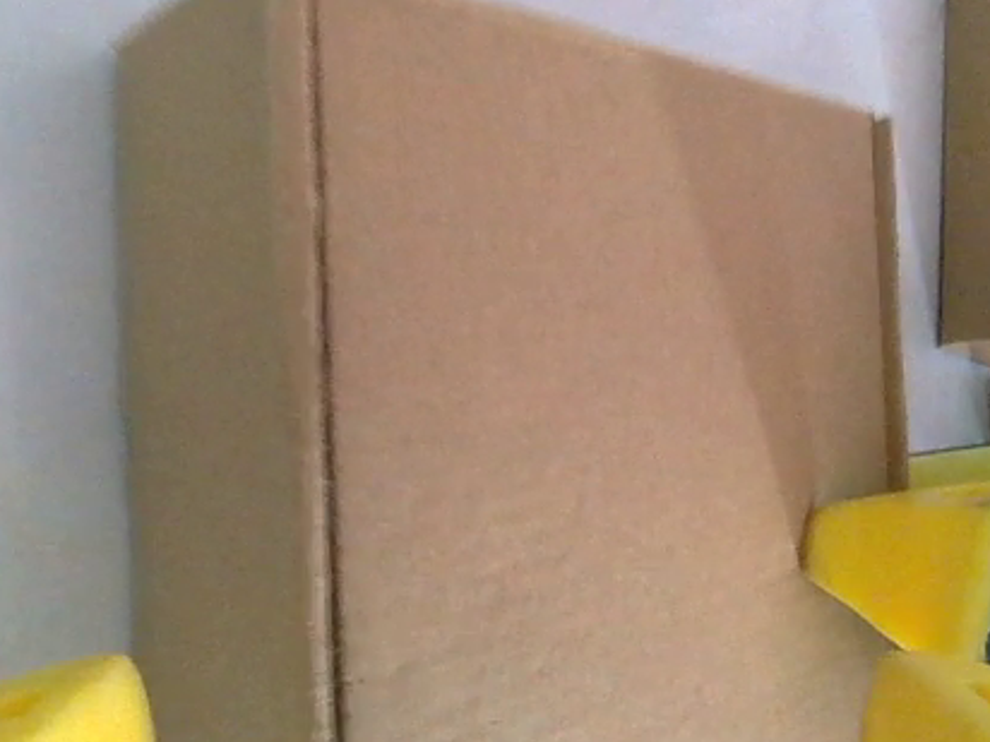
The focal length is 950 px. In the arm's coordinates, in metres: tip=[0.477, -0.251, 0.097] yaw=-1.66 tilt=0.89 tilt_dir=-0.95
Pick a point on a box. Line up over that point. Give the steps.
Box: at (537, 474)
Where the gripper would land: (350, 657)
Gap right in the image ≈ 0.031 m
Gap up in the image ≈ 0.021 m
Image right, in the arm's axes = (cos(yaw), sin(yaw)) = (cos(-1.66), sin(-1.66)) = (-0.089, -0.996)
Image up, in the arm's axes = (-sin(yaw), cos(yaw)) = (0.996, -0.089)
Move = gap right × image right + gap up × image up = 0.031 × (-0.089, -0.996) + 0.021 × (0.996, -0.089) = (0.018, -0.033) m
New position = tip + move = (0.477, -0.251) + (0.018, -0.033) = (0.495, -0.284) m
Distance to move = √(0.018² + (-0.033)²) = 0.038 m
Lined up before moving (within 0.02 m)? 0.038 ≥ 0.02, so no
